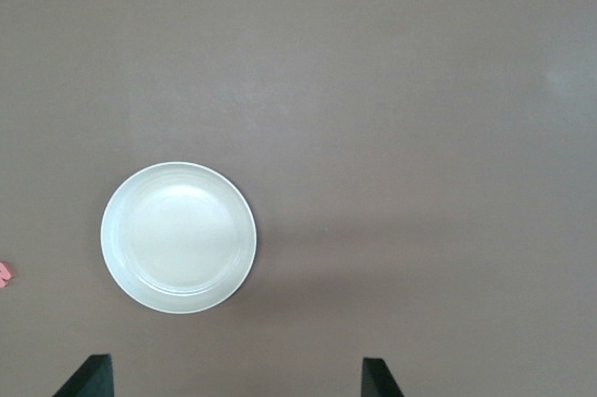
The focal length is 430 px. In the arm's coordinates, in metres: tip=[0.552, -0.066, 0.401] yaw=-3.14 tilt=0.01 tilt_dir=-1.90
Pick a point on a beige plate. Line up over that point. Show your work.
Beige plate: pixel (178, 237)
Going straight down, the gripper lands at: (256, 229)
Offset right in the picture: about -0.104 m
Offset up in the picture: about -0.013 m
Picture right, in the arm's axes = (cos(yaw), sin(yaw)) = (cos(-3.14), sin(-3.14)) = (-1.000, -0.002)
Picture up, in the arm's axes = (-sin(yaw), cos(yaw)) = (0.002, -1.000)
Move = offset right * picture right + offset up * picture up = -0.104 * (-1.000, -0.002) + (-0.013) * (0.002, -1.000) = (0.104, 0.013) m
Target = tip + move = (0.552, -0.066) + (0.104, 0.013) = (0.656, -0.053) m
Length of the move = sqrt(0.104^2 + 0.013^2) = 0.105 m
Lined up to begin with (within 0.02 m)? 0.105 >= 0.02, so no
